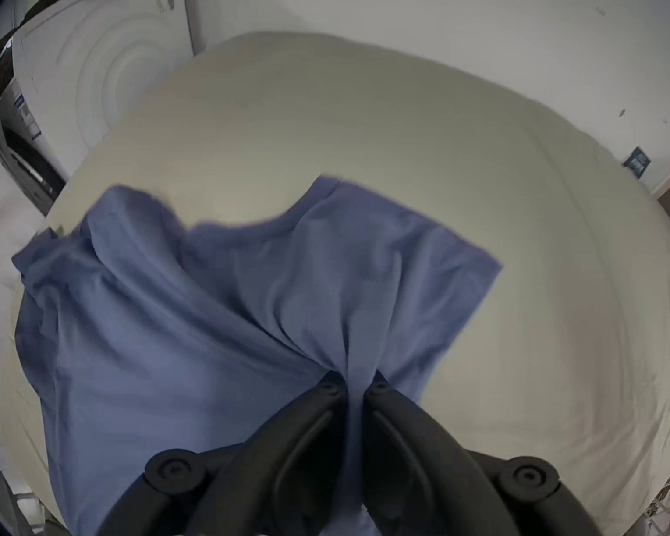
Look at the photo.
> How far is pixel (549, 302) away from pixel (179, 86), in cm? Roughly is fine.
66
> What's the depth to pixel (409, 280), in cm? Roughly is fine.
16
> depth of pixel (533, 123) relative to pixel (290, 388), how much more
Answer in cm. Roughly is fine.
24
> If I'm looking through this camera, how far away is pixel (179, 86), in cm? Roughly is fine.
33
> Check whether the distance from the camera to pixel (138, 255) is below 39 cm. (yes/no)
yes
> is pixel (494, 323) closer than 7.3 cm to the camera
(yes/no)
no
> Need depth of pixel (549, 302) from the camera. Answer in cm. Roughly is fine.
18
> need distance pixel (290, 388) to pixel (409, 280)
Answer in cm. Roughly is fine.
11
